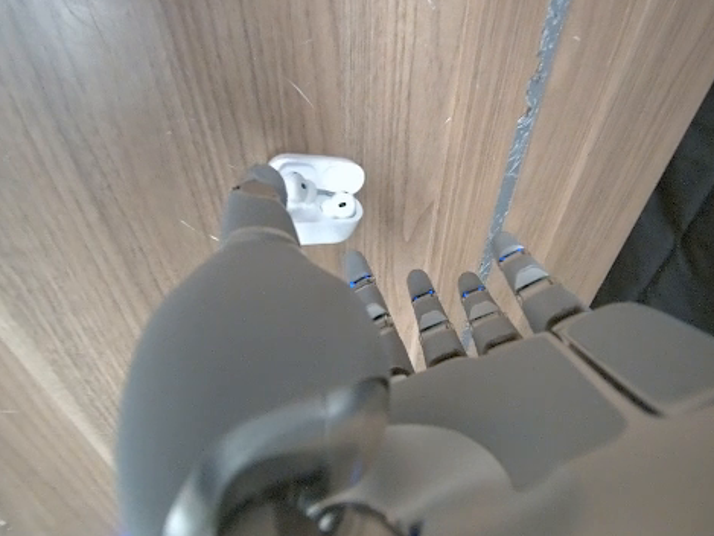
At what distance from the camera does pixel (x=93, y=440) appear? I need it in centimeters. 27 centimeters
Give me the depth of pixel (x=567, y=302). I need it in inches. 4 inches
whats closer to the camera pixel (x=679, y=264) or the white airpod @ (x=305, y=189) The white airpod @ (x=305, y=189)
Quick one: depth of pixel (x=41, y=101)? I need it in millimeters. 157 millimeters
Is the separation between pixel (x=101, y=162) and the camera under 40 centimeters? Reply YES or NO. YES
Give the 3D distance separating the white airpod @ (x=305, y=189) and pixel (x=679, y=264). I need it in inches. 18 inches
